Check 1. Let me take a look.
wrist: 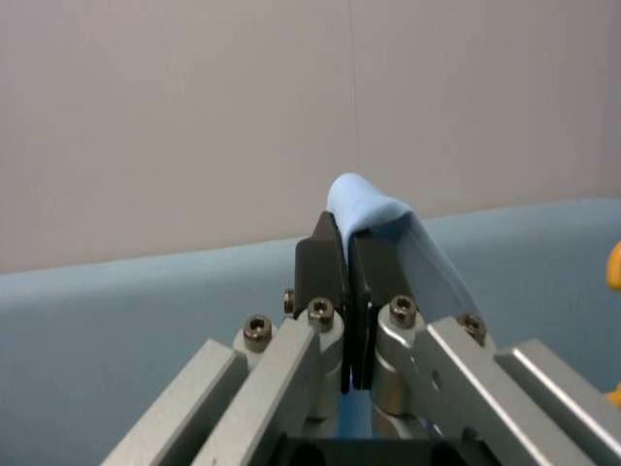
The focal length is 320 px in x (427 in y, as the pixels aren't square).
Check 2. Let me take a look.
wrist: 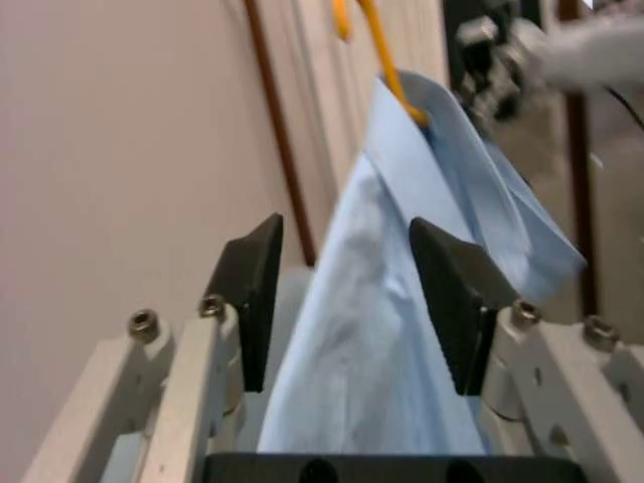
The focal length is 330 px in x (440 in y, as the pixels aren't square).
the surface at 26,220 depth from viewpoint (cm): 52.7
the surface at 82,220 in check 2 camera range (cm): 59.5
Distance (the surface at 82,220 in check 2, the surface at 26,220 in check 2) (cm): 8.0
